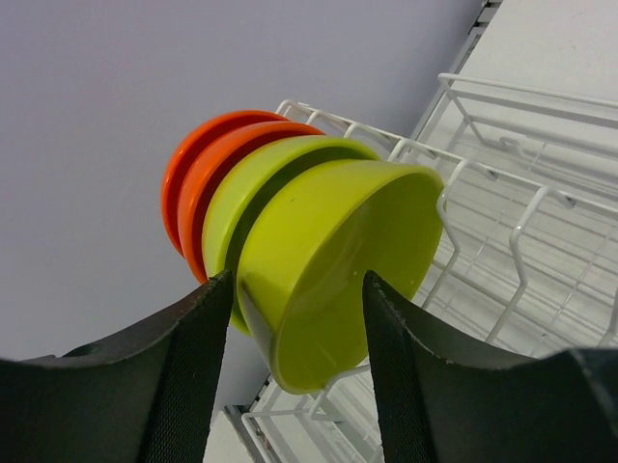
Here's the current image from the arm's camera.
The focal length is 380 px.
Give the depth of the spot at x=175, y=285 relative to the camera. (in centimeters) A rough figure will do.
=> Around 44 cm.
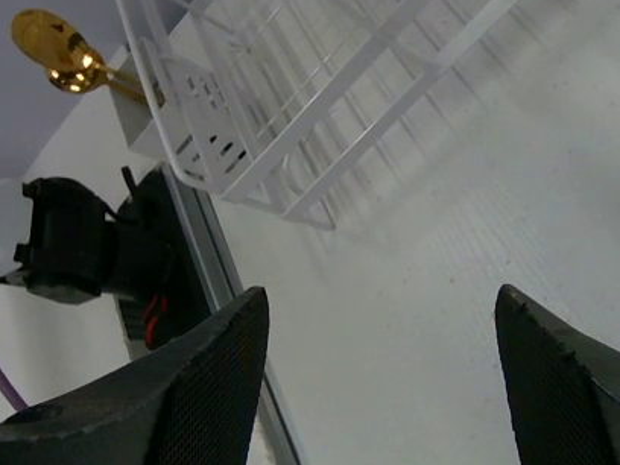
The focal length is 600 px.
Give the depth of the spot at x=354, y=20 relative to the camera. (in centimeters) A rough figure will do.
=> Around 48 cm.
